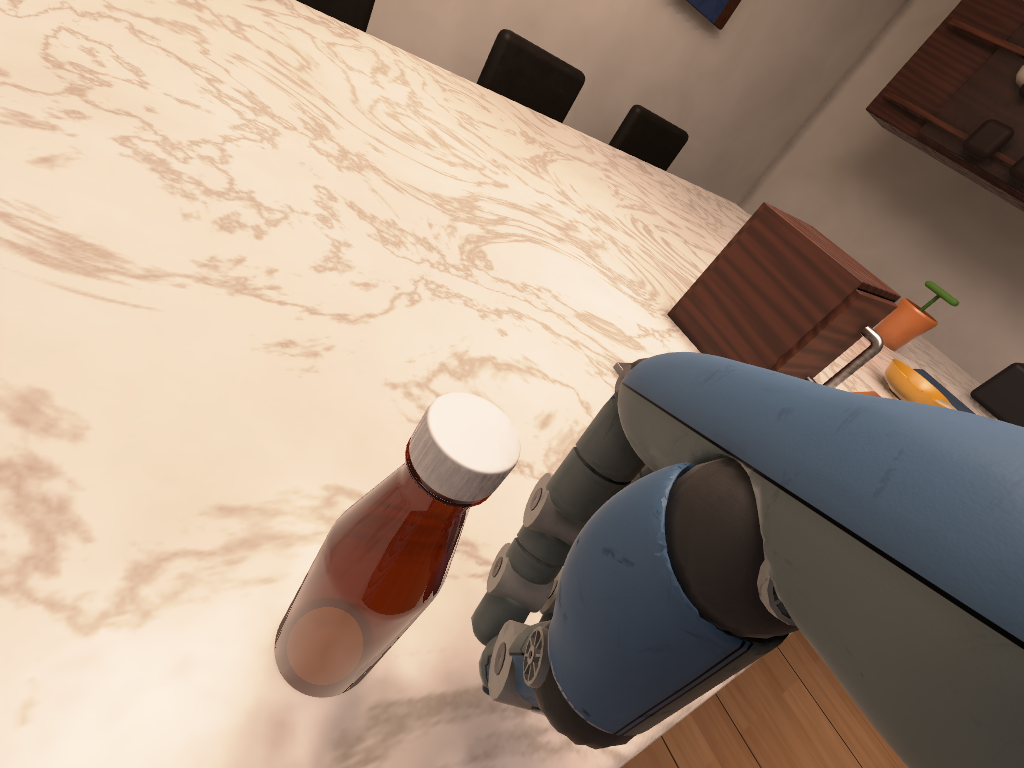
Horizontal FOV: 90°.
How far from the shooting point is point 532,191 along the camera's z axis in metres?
0.98

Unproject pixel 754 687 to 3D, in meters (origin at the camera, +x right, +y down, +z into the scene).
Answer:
(0.760, 0.952, 1.605)

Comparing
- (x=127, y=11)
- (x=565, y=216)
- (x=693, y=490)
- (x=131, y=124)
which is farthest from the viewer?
(x=565, y=216)

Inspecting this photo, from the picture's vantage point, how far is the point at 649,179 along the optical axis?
1699mm

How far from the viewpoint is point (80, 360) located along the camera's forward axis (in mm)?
309

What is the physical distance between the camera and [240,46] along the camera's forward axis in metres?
0.77

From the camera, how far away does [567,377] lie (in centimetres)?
57.1

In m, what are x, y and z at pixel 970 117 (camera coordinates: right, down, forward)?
(1.868, -1.086, 2.085)

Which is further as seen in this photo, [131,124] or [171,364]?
[131,124]

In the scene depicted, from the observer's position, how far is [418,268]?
57.7 cm

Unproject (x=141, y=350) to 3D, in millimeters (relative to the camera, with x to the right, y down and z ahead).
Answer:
(-242, -22, 334)

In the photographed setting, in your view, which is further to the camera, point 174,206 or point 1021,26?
point 1021,26

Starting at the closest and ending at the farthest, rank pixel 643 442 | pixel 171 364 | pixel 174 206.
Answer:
pixel 643 442, pixel 171 364, pixel 174 206

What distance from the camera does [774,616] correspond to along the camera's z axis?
10.0cm

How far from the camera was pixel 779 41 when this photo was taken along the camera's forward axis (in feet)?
8.38

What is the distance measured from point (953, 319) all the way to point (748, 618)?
10.983 feet

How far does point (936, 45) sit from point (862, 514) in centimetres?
311.1

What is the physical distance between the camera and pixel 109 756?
7.96 inches

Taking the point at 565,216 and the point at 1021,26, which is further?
the point at 1021,26

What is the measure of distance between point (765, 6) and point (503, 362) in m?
2.78

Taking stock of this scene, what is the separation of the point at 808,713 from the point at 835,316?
158.2 centimetres

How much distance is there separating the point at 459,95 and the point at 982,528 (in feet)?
4.50

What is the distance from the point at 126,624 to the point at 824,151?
3778mm
